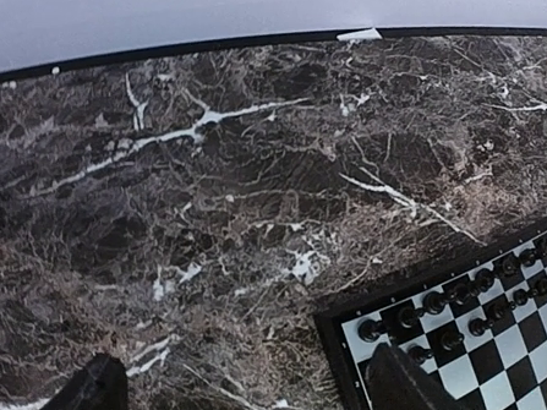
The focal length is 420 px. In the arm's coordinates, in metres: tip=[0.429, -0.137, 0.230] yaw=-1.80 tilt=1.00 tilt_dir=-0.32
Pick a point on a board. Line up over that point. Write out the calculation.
Board: at (534, 375)
Where the gripper would land: (207, 387)
Offset right in the picture ≈ 0.282 m
Offset up in the picture ≈ -0.024 m (measured parallel to the ground, though from here the point appears above the landing spot)
Picture right, in the arm's axes = (cos(yaw), sin(yaw)) = (cos(-1.80), sin(-1.80)) = (-0.227, -0.974)
Picture up, in the arm's axes = (-sin(yaw), cos(yaw)) = (0.974, -0.227)
Move = offset right × picture right + offset up × picture up = 0.282 × (-0.227, -0.974) + (-0.024) × (0.974, -0.227) = (-0.087, -0.269) m
Goal = tip + move = (0.429, -0.137) + (-0.087, -0.269) = (0.342, -0.406) m
Length of the move = √((-0.087)² + (-0.269)²) = 0.283 m
Lined up before the move (within 0.02 m)? 0.283 ≥ 0.02, so no
